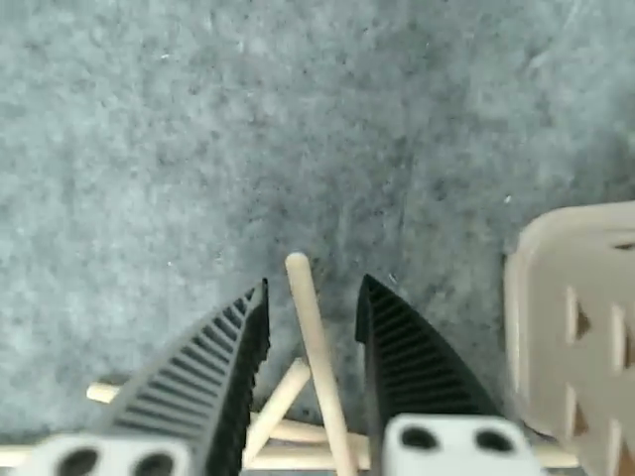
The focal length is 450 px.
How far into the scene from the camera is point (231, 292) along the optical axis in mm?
144

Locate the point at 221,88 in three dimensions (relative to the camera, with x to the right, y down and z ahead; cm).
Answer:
(-2.5, -4.3, 13.4)

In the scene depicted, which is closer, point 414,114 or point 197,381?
point 197,381

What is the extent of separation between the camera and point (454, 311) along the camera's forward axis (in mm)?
148

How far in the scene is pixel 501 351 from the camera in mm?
151

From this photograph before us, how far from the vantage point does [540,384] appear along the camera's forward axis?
0.13 meters

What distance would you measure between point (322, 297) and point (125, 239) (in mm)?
65

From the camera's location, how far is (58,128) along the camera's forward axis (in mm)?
136

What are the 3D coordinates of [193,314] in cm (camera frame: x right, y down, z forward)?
(-3.7, 2.6, 14.6)

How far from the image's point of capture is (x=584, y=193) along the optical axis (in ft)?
0.46

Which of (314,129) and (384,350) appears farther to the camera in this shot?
(314,129)

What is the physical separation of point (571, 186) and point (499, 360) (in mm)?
61

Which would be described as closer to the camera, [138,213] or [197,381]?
[197,381]

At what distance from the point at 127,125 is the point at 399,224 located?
8.8 centimetres

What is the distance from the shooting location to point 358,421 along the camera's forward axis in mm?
153

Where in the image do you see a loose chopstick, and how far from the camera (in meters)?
(317, 357), 0.129 meters

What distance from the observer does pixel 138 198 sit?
139 millimetres

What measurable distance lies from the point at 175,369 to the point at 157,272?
0.188 feet
